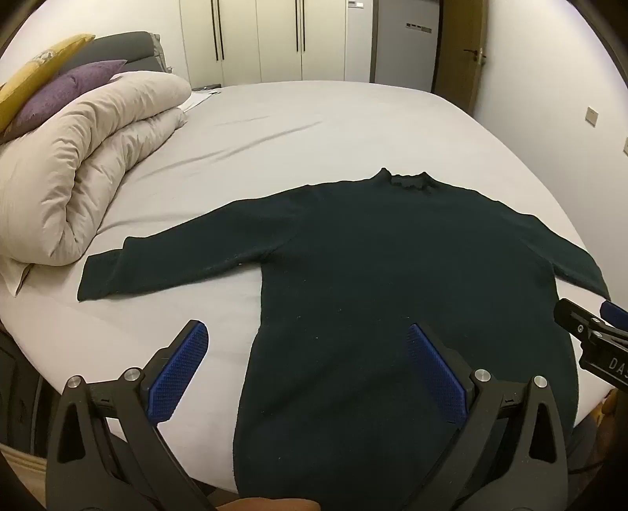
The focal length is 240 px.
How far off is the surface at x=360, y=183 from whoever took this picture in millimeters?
485
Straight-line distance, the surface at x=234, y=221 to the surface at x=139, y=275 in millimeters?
190
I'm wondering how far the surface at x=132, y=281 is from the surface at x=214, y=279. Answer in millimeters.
149
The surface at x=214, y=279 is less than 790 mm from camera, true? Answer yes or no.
yes
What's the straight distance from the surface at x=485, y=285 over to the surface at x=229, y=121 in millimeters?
932
